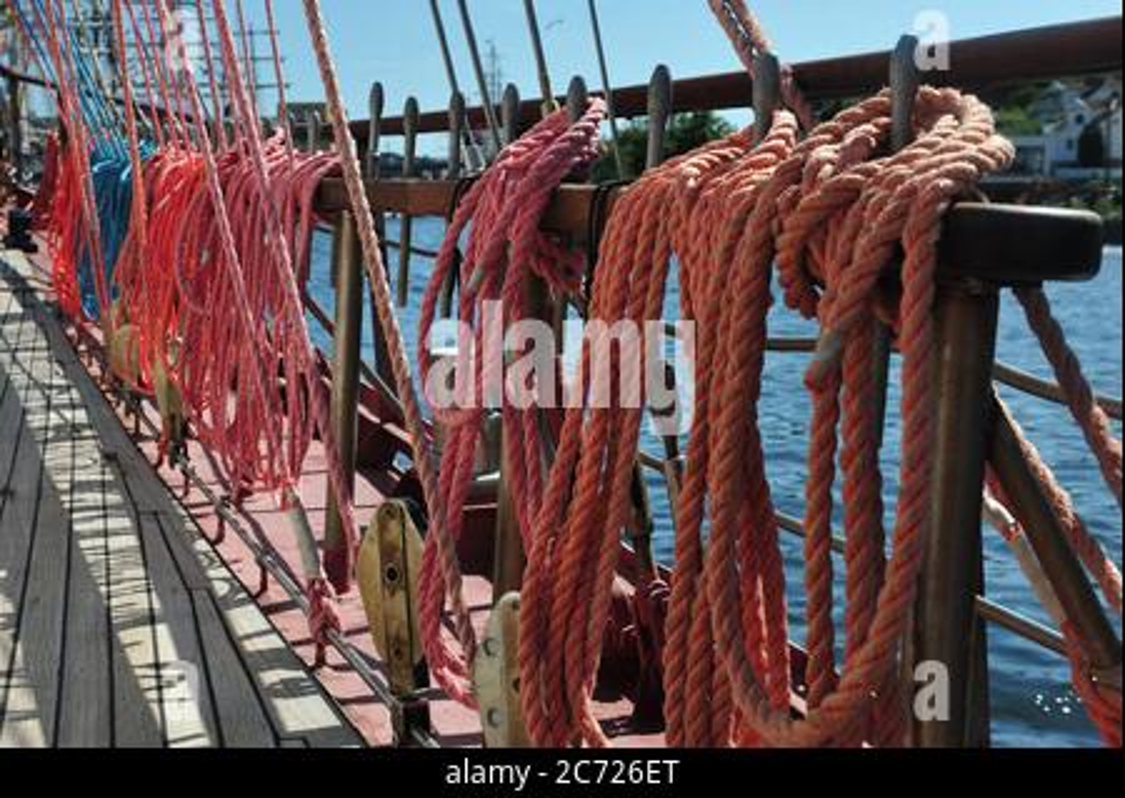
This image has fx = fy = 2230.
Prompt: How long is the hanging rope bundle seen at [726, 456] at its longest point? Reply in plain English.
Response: close to 95 centimeters

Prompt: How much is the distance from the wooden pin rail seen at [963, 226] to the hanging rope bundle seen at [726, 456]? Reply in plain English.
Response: 51 centimeters or so.

